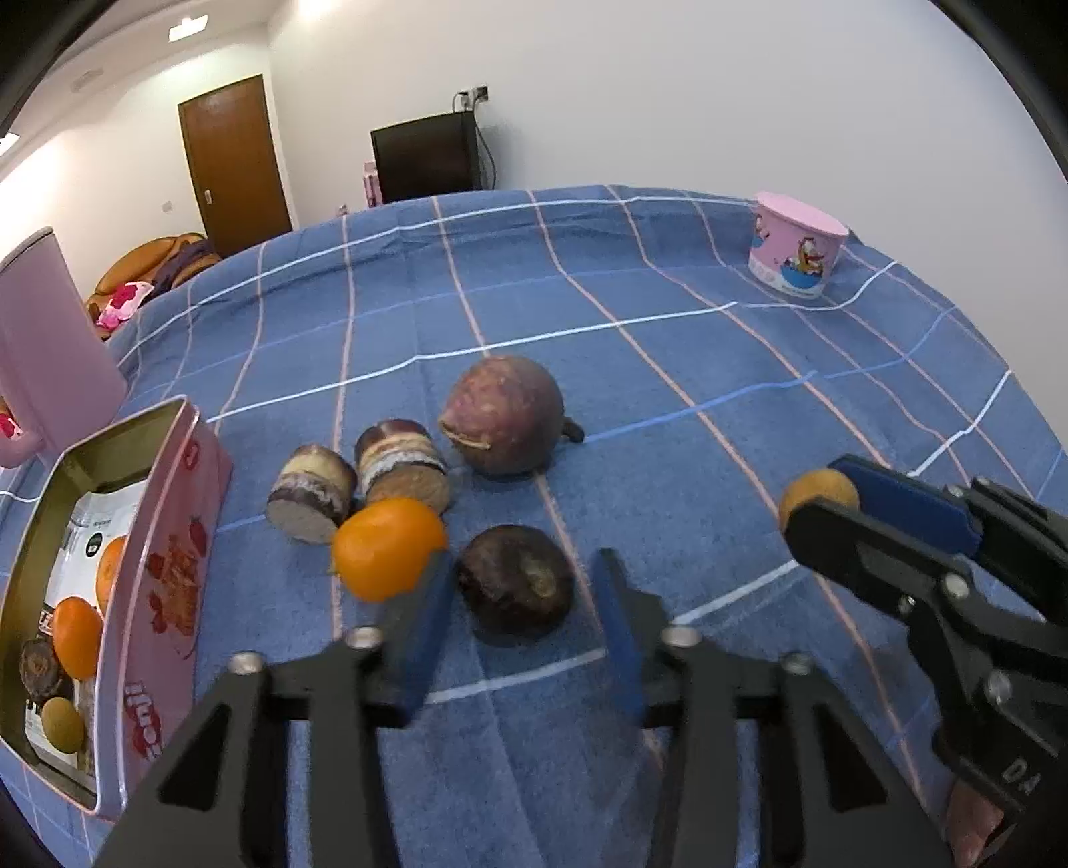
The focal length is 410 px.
Is the dark brown wrinkled fruit at <502, 417> closer to the camera or farther from it than the pink tin at <799, 242>?
=> closer
Tell me: right or left, which way does the pink tin at <799, 242> have to move to be centred across the width of the photo?
=> left
The pink tin at <799, 242> is the destination. Which way should the dark brown wrinkled fruit at <502, 417> be pushed: left or right?
=> right
Quick check: is the dark brown wrinkled fruit at <502, 417> less than 3 cm wide?
=> no
Image question: is the dark brown wrinkled fruit at <502, 417> up or down from the pink tin at <799, 242>?
=> down
